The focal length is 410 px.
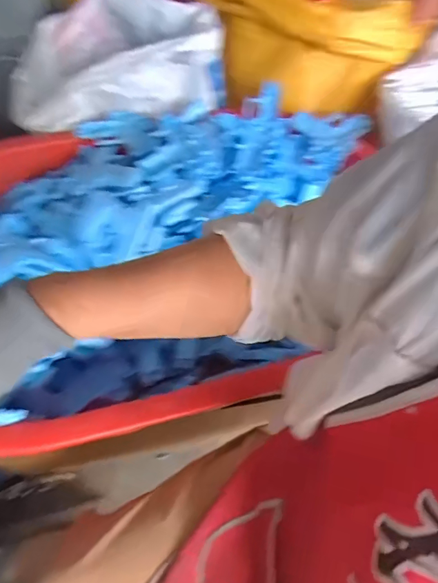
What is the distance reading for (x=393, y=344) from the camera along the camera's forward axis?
0.203 m

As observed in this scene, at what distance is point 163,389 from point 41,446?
0.738 ft

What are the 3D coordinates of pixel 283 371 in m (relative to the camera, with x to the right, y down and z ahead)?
(0.083, 0.104, 0.534)

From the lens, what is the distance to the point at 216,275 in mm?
312

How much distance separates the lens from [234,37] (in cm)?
85.7

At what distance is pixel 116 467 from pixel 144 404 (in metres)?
0.595

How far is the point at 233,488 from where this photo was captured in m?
0.446

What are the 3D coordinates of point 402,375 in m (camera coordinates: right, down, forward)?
(0.089, 0.041, 0.201)

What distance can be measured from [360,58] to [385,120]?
132mm

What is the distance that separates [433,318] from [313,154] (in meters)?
0.684

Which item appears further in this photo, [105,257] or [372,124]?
[372,124]

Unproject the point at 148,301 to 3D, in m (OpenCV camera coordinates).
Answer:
(-0.051, 0.007, 0.297)

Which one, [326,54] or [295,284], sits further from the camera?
[326,54]

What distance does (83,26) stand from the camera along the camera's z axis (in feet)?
2.638

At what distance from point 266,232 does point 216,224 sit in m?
0.042

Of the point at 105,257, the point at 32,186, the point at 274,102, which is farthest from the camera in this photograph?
the point at 274,102

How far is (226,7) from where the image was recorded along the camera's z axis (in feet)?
2.555

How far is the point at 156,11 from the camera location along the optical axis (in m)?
0.790

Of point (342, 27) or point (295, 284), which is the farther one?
point (342, 27)

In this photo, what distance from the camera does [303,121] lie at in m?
0.829

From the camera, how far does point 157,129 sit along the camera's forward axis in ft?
2.497

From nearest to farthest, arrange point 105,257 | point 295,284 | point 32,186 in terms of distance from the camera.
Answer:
point 295,284 < point 105,257 < point 32,186

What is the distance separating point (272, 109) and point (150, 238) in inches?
14.39
